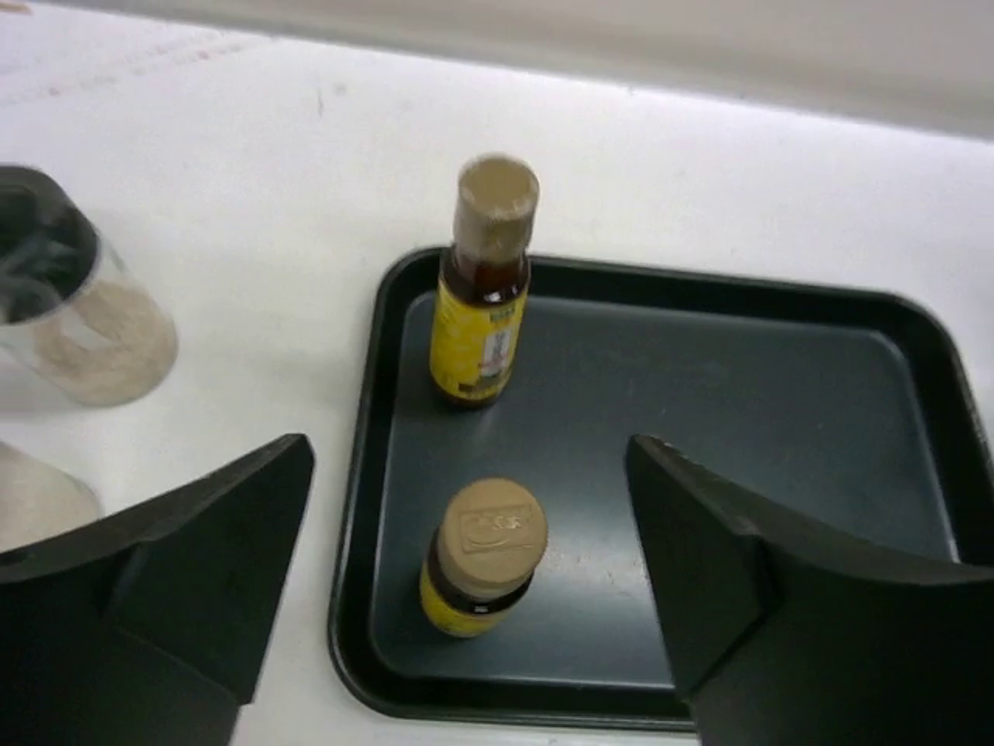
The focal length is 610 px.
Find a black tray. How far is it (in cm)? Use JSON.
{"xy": [823, 397], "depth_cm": 35.9}
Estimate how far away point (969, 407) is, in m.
0.338
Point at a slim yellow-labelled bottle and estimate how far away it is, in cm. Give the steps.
Position in the image: (485, 275)
Edge pixels: (439, 273), (527, 287)
Span in the image = sqrt((527 - 439)^2 + (287 - 273)^2) = 89 px
Real span ≈ 3.6 cm
Depth = focal length * real span / span in the image = 610 * 3.6 / 89 = 24.7 cm
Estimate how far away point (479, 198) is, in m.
0.203
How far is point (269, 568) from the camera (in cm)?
12.4
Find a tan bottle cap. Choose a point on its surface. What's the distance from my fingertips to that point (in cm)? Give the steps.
Where the fingertips would meet: pixel (466, 449), depth ≈ 14.9 cm
Tan bottle cap: pixel (494, 532), depth ≈ 15.8 cm
Ahead = object depth - fingertip depth = 15.8 - 14.9 = 0.9 cm
Right of the fingertips ≈ 0.7 cm
Down from the fingertips ≈ 2.3 cm
Distance = sqrt(ahead^2 + right^2 + down^2) = sqrt(0.9^2 + 0.7^2 + 2.3^2) = 2.6 cm
